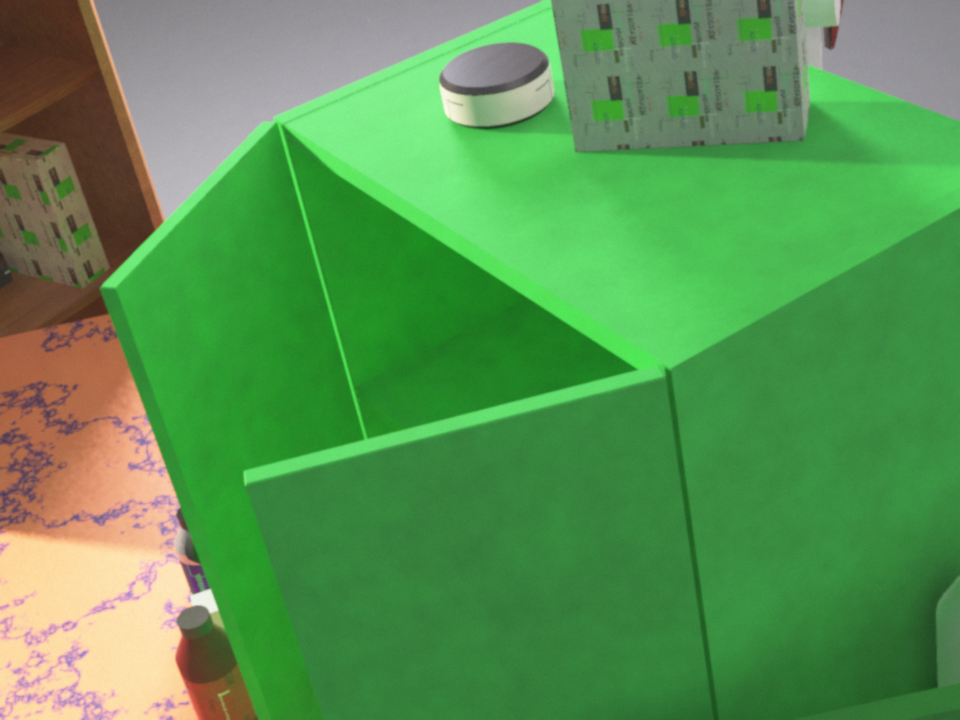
- depth of the can located at column 496, row 85: 1.19 metres
- depth to the bottle located at column 210, row 668: 1.43 metres
- range to pixel column 348, row 590: 0.95 metres
